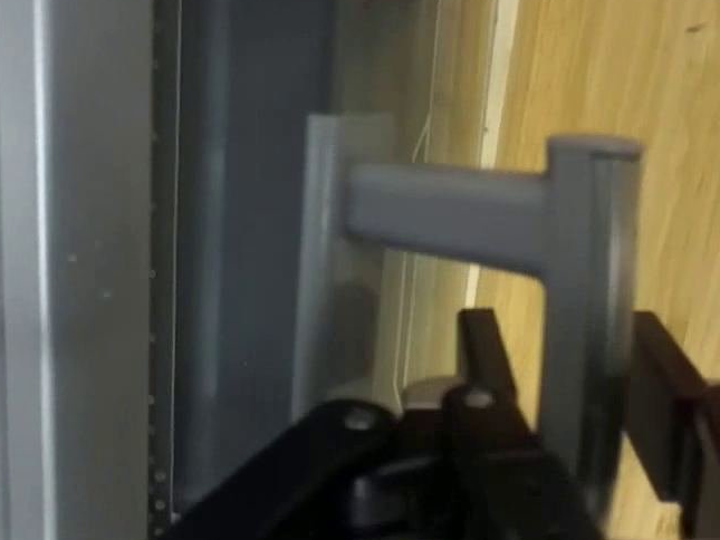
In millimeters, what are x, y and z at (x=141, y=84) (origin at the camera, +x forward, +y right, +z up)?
(163, -42, 36)

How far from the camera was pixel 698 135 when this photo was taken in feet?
1.121

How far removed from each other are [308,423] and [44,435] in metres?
0.074

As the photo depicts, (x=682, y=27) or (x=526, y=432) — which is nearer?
(x=526, y=432)

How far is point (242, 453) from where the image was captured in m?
0.415

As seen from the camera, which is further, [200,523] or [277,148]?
[277,148]

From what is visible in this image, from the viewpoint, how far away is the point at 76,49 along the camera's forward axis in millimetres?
151

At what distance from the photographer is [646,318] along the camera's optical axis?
157mm

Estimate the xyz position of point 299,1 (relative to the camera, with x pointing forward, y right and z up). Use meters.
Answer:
(0.347, -0.025, 0.113)

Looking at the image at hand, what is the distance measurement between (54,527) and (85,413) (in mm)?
25

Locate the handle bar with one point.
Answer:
[589,234]

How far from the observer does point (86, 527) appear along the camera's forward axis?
17.9 centimetres

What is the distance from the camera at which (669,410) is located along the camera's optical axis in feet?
0.443

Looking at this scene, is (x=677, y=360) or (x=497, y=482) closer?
(x=497, y=482)

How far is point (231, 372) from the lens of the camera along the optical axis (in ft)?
1.326

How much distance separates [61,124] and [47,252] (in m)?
0.024

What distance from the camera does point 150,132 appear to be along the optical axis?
0.167 metres

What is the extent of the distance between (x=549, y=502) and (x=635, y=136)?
289 millimetres
